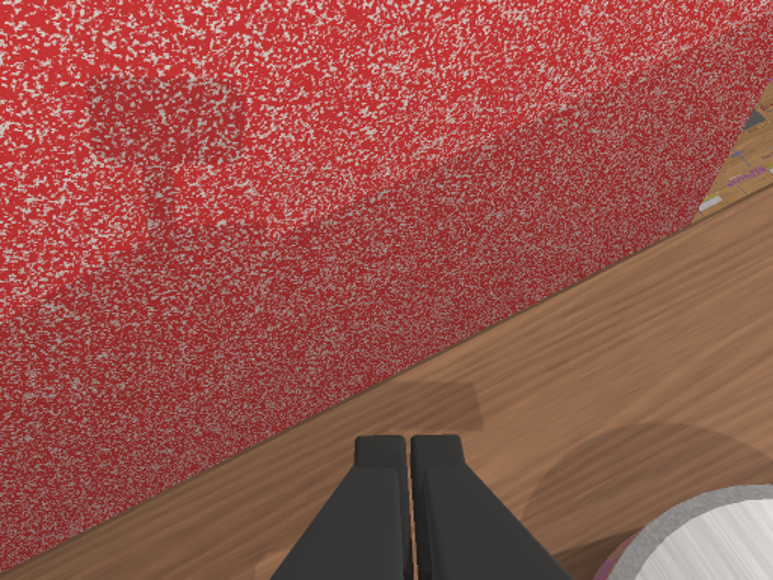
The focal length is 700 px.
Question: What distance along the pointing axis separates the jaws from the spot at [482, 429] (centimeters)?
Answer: Around 6.1cm

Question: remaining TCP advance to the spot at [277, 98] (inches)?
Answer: Around 16.0in

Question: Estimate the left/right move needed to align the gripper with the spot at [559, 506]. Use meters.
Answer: Right by 0.042m

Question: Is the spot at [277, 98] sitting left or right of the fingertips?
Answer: Left

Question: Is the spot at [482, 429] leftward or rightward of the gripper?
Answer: Right

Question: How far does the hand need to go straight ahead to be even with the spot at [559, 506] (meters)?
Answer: Around 0.044m

